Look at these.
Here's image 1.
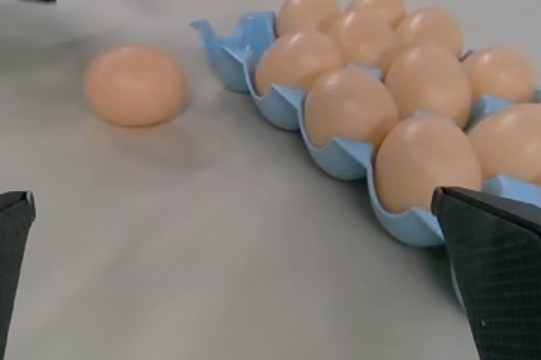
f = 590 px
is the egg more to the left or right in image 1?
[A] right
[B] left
[B]
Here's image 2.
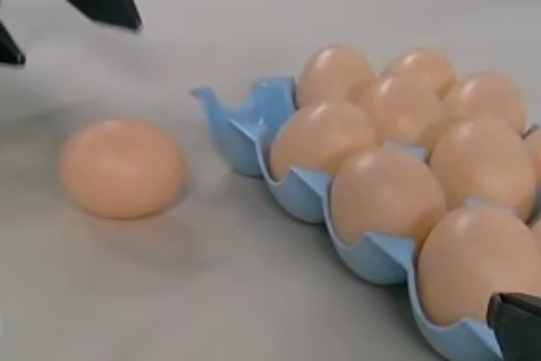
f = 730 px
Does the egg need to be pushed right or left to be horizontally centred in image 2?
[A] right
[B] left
[A]
